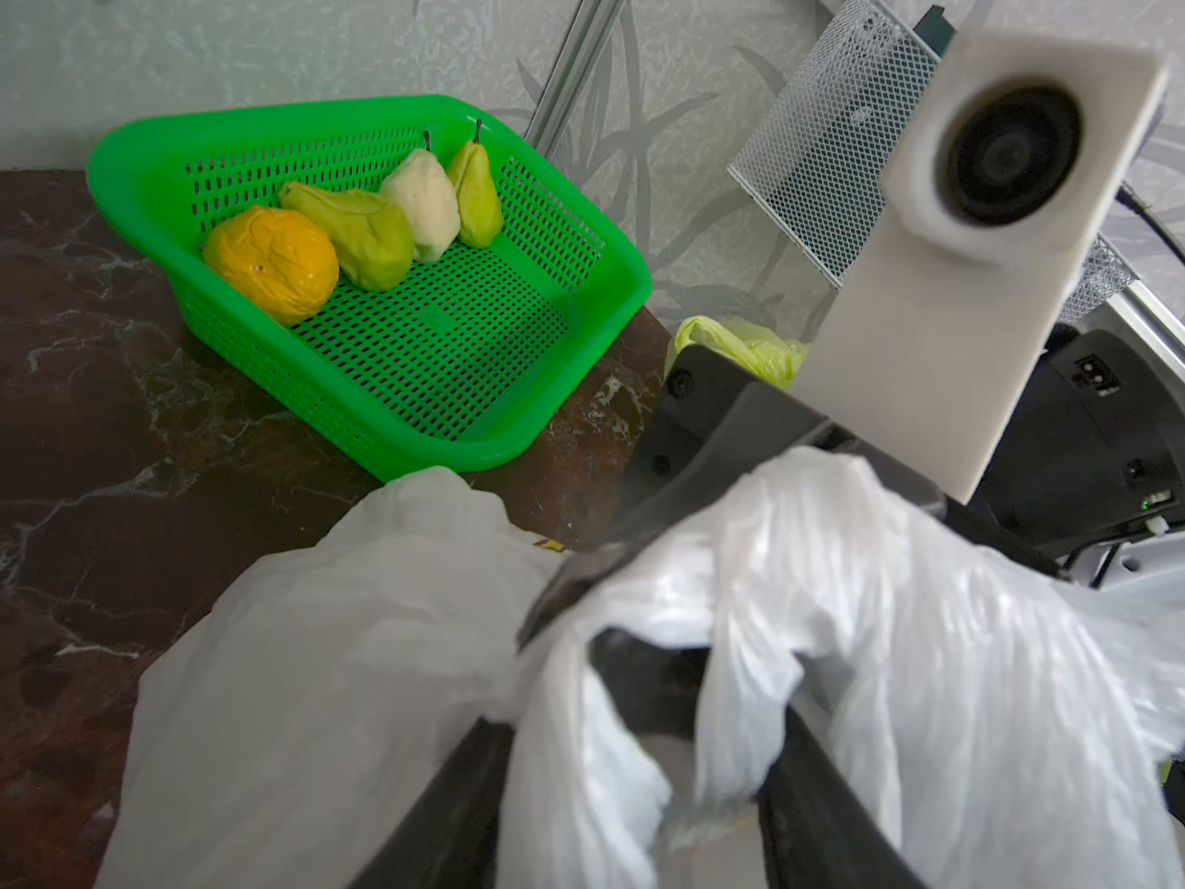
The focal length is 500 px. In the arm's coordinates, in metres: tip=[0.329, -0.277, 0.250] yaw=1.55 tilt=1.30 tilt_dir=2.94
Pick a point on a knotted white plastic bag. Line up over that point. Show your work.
Knotted white plastic bag: pixel (1012, 696)
Where the gripper would land: (637, 723)
Gap right in the picture ≈ 0.023 m
Gap up in the picture ≈ -0.008 m, ignoring height (the point only appears above the landing spot because of the viewpoint)
Picture right, in the arm's axes = (cos(yaw), sin(yaw)) = (cos(1.55), sin(1.55)) = (0.021, 1.000)
Picture up, in the arm's axes = (-sin(yaw), cos(yaw)) = (-1.000, 0.021)
Move = gap right × picture right + gap up × picture up = 0.023 × (0.021, 1.000) + (-0.008) × (-1.000, 0.021) = (0.008, 0.023) m
New position = tip + move = (0.329, -0.277) + (0.008, 0.023) = (0.337, -0.254) m
Distance to move = √(0.008² + 0.023²) = 0.024 m
Already lined up (within 0.02 m)? 0.024 ≥ 0.02, so no
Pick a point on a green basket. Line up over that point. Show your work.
Green basket: pixel (435, 372)
Where the gripper would land: (637, 723)
Gap right in the picture ≈ -0.056 m
Gap up in the picture ≈ 0.299 m
Picture right, in the arm's axes = (cos(yaw), sin(yaw)) = (cos(1.55), sin(1.55)) = (0.021, 1.000)
Picture up, in the arm's axes = (-sin(yaw), cos(yaw)) = (-1.000, 0.021)
Move = gap right × picture right + gap up × picture up = -0.056 × (0.021, 1.000) + 0.299 × (-1.000, 0.021) = (-0.300, -0.050) m
New position = tip + move = (0.329, -0.277) + (-0.300, -0.050) = (0.029, -0.327) m
Distance to move = √((-0.300)² + (-0.050)²) = 0.304 m
Already lined up (within 0.02 m)? 0.304 ≥ 0.02, so no
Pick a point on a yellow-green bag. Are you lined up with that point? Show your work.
Yellow-green bag: pixel (770, 347)
Where the gripper would land: (637, 723)
Gap right in the picture ≈ 0.199 m
Gap up in the picture ≈ 0.353 m
Picture right, in the arm's axes = (cos(yaw), sin(yaw)) = (cos(1.55), sin(1.55)) = (0.021, 1.000)
Picture up, in the arm's axes = (-sin(yaw), cos(yaw)) = (-1.000, 0.021)
Move = gap right × picture right + gap up × picture up = 0.199 × (0.021, 1.000) + 0.353 × (-1.000, 0.021) = (-0.349, 0.206) m
New position = tip + move = (0.329, -0.277) + (-0.349, 0.206) = (-0.020, -0.071) m
Distance to move = √((-0.349)² + 0.206²) = 0.405 m
Lined up (within 0.02 m)? 0.405 ≥ 0.02, so no
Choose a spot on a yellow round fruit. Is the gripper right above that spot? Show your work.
Yellow round fruit: pixel (266, 248)
Where the gripper would land: (637, 723)
Gap right in the picture ≈ -0.174 m
Gap up in the picture ≈ 0.273 m
Picture right, in the arm's axes = (cos(yaw), sin(yaw)) = (cos(1.55), sin(1.55)) = (0.021, 1.000)
Picture up, in the arm's axes = (-sin(yaw), cos(yaw)) = (-1.000, 0.021)
Move = gap right × picture right + gap up × picture up = -0.174 × (0.021, 1.000) + 0.273 × (-1.000, 0.021) = (-0.277, -0.168) m
New position = tip + move = (0.329, -0.277) + (-0.277, -0.168) = (0.052, -0.445) m
Distance to move = √((-0.277)² + (-0.168)²) = 0.324 m
Lined up (within 0.02 m)? 0.324 ≥ 0.02, so no
